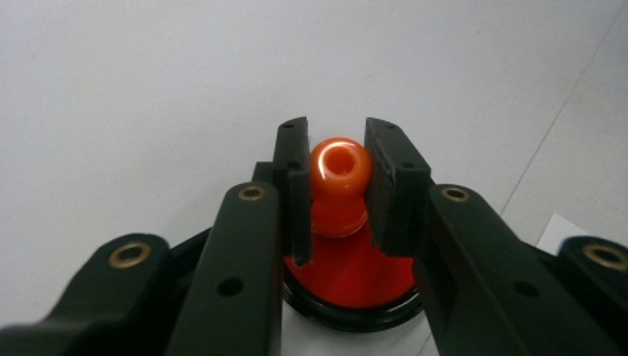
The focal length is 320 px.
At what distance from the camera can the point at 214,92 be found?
159mm

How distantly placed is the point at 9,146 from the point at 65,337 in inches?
5.88

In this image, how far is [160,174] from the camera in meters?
0.135

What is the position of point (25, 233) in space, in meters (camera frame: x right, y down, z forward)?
(-0.108, 0.021, 0.119)

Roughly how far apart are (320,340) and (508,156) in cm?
11.5

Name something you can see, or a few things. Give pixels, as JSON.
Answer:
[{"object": "paper sheet", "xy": [575, 229]}]

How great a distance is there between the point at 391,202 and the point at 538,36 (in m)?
0.187

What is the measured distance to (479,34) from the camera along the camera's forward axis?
0.191 m

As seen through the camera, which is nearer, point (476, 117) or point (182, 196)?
point (182, 196)

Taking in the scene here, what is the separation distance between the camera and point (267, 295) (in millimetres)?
47

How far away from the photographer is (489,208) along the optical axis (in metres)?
0.066

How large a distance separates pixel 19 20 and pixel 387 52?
207 mm

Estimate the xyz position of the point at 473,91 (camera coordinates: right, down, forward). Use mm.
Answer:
(83, -45, 166)

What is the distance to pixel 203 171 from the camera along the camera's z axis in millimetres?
136

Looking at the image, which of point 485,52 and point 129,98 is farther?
point 485,52

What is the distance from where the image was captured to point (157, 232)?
0.399 feet

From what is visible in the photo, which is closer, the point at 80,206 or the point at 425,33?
the point at 80,206

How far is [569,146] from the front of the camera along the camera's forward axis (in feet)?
0.492
